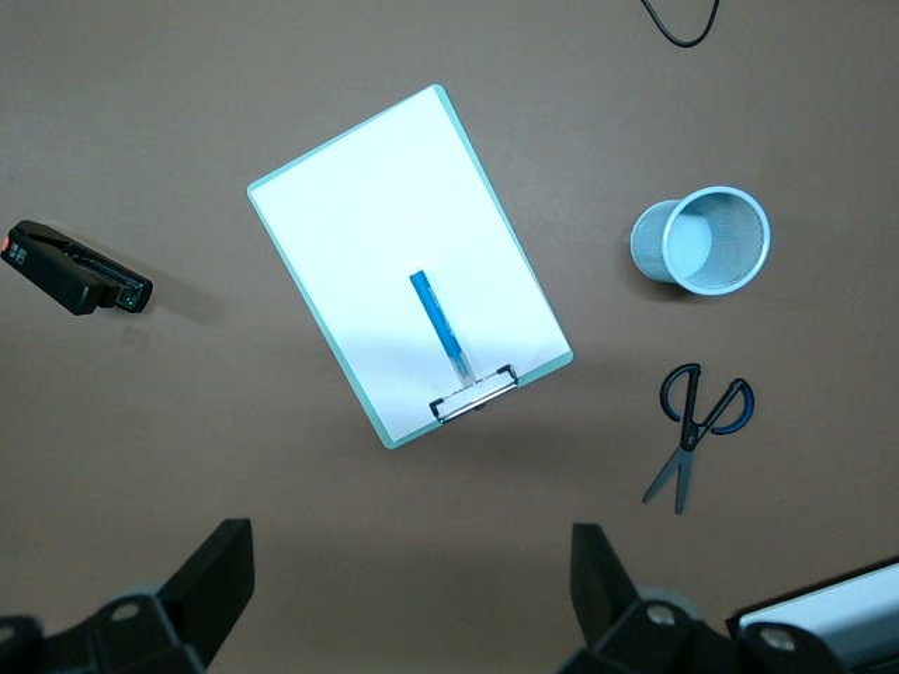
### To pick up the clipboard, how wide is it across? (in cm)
22.0

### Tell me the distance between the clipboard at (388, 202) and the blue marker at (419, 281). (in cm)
8.6

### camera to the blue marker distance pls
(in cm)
54.4

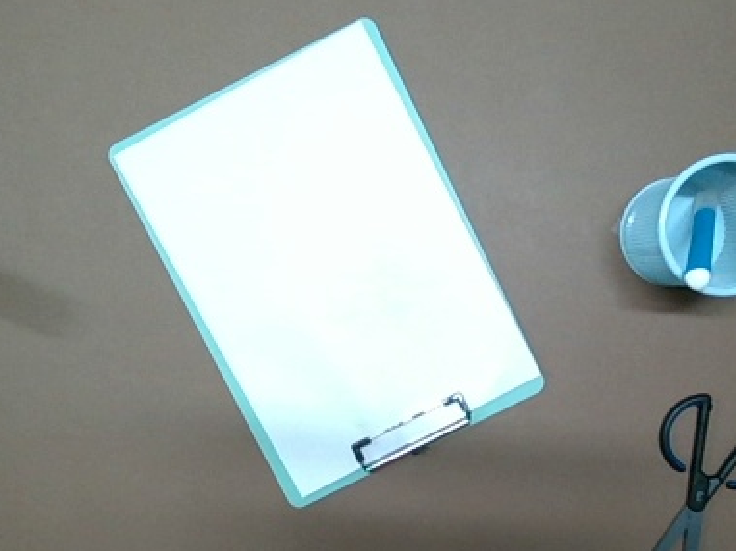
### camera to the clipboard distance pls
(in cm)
56.2

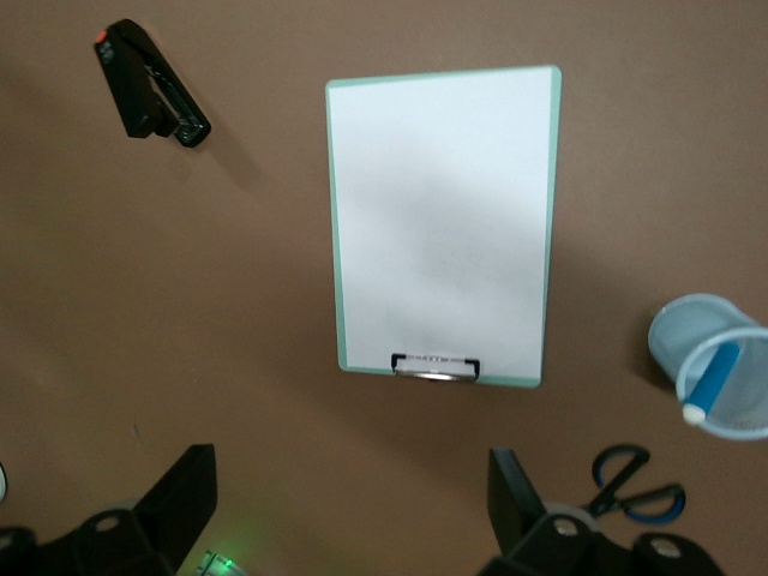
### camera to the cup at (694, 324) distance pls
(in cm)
37.9

